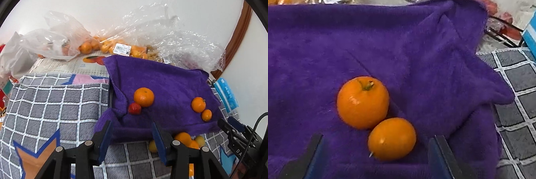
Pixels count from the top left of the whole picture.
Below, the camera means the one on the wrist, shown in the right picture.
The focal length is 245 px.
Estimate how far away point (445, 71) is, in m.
0.231
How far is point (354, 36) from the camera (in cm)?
28.9
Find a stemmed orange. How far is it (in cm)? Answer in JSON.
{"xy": [363, 102], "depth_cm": 18.4}
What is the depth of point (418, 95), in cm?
22.8
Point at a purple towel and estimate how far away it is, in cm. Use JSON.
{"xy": [310, 62], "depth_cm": 25.8}
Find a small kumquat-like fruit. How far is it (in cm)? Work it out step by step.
Position in the image: (391, 138)
Edges: (368, 146), (416, 132)
Size in the image = √((416 - 368)² + (146 - 132)²) = 50 px
Physical size ≈ 3.6 cm
Distance = focal length · physical size / size in the image = 245 · 3.6 / 50 = 17.6 cm
